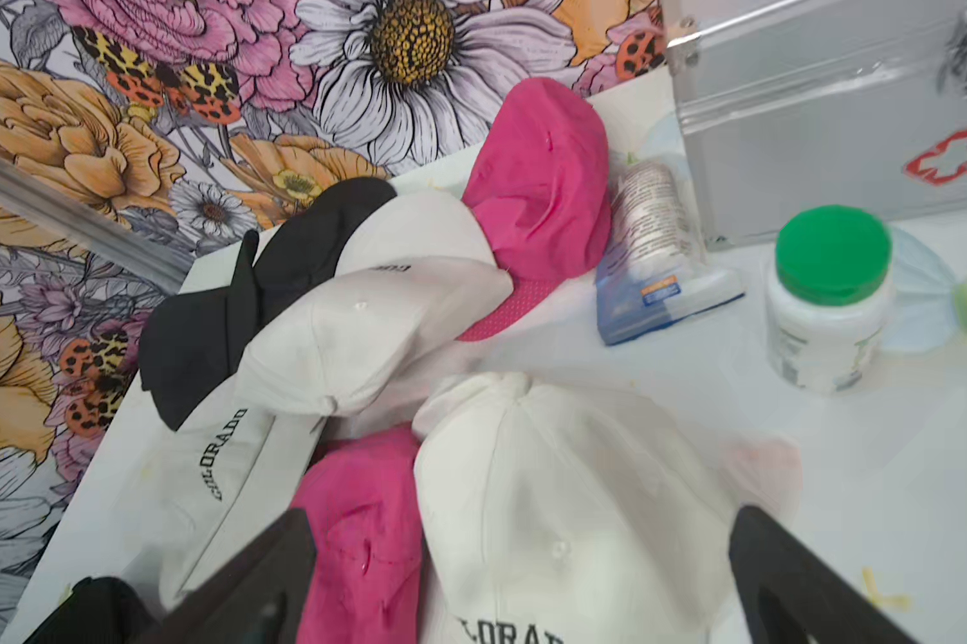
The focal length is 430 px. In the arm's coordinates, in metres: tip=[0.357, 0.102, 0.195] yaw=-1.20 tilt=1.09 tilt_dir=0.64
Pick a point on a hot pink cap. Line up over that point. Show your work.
Hot pink cap: pixel (534, 195)
Going straight down, the gripper lands at: (645, 544)
Gap right in the image ≈ -0.067 m
Gap up in the image ≈ 0.235 m
Image right, in the arm's axes = (cos(yaw), sin(yaw)) = (cos(-1.20), sin(-1.20)) = (0.362, -0.932)
Image up, in the arm's axes = (-sin(yaw), cos(yaw)) = (0.932, 0.362)
Move = gap right · image right + gap up · image up = -0.067 · (0.362, -0.932) + 0.235 · (0.932, 0.362) = (0.195, 0.148) m
New position = tip + move = (0.357, 0.102) + (0.195, 0.148) = (0.552, 0.250) m
Length of the move = √(0.195² + 0.148²) = 0.245 m
Lined up before the move (within 0.02 m)? 0.245 ≥ 0.02, so no
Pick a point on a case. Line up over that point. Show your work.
Case: pixel (908, 53)
Going straight down, the gripper lands at: (645, 544)
Gap right in the image ≈ 0.150 m
Gap up in the image ≈ 0.177 m
Image right, in the arm's axes = (cos(yaw), sin(yaw)) = (cos(-1.20), sin(-1.20)) = (0.362, -0.932)
Image up, in the arm's axes = (-sin(yaw), cos(yaw)) = (0.932, 0.362)
Move = gap right · image right + gap up · image up = 0.150 · (0.362, -0.932) + 0.177 · (0.932, 0.362) = (0.219, -0.076) m
New position = tip + move = (0.357, 0.102) + (0.219, -0.076) = (0.576, 0.026) m
Length of the move = √(0.219² + (-0.076)²) = 0.232 m
Lined up before the move (within 0.02 m)? 0.232 ≥ 0.02, so no
